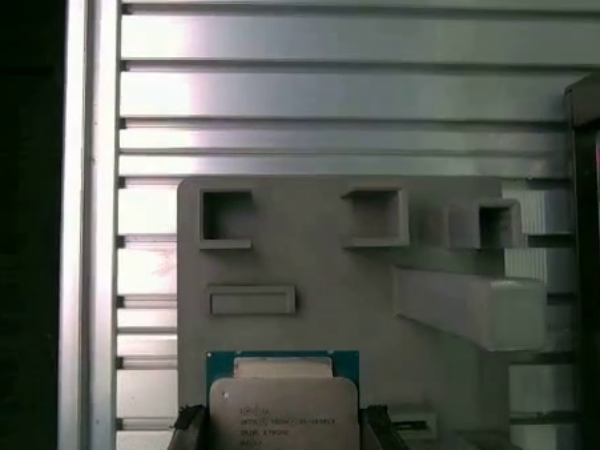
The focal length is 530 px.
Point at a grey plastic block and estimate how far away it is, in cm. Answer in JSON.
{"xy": [494, 312], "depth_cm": 20.9}
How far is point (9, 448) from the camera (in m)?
1.138
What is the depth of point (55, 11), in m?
1.193
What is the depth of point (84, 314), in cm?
34.7
